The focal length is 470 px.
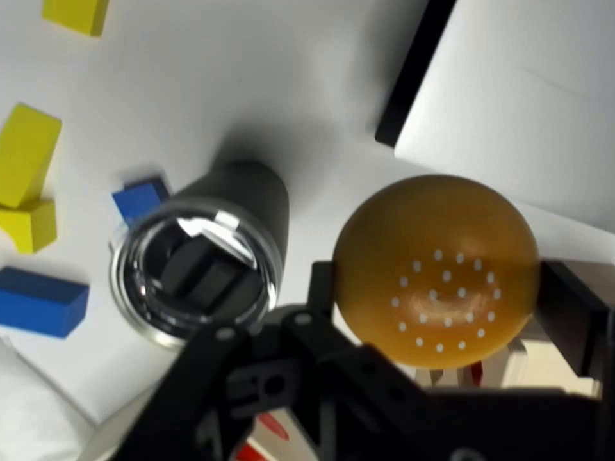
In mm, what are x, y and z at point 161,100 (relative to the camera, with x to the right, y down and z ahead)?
(-94, -85, 315)

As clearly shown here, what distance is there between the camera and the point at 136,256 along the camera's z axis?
193 millimetres

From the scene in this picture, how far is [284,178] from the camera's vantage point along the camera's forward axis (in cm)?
33.0

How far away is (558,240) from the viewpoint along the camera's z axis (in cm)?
34.6

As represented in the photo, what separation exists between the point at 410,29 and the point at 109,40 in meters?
0.187

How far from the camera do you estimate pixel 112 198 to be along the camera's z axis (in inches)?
12.40

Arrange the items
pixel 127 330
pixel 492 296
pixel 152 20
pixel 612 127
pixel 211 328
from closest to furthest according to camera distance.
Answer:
1. pixel 211 328
2. pixel 492 296
3. pixel 612 127
4. pixel 152 20
5. pixel 127 330

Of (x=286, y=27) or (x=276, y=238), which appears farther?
(x=286, y=27)

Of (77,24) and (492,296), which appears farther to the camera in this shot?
(77,24)

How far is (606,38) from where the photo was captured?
0.253m

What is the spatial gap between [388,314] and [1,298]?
294mm

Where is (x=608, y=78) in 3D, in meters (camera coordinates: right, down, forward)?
(0.175, -0.089, 0.260)

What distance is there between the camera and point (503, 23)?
248 millimetres

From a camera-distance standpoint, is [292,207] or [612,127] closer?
[612,127]

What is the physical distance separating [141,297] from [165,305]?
0.40 inches

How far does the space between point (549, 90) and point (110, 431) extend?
392mm

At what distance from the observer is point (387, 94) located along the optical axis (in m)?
0.308

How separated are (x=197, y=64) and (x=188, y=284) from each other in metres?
0.167

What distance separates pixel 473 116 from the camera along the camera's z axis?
263mm

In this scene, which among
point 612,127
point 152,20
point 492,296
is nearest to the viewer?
point 492,296

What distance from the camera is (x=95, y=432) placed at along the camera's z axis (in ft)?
1.330

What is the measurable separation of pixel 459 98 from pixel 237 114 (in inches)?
5.62

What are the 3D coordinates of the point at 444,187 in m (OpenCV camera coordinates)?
(0.044, -0.014, 0.150)
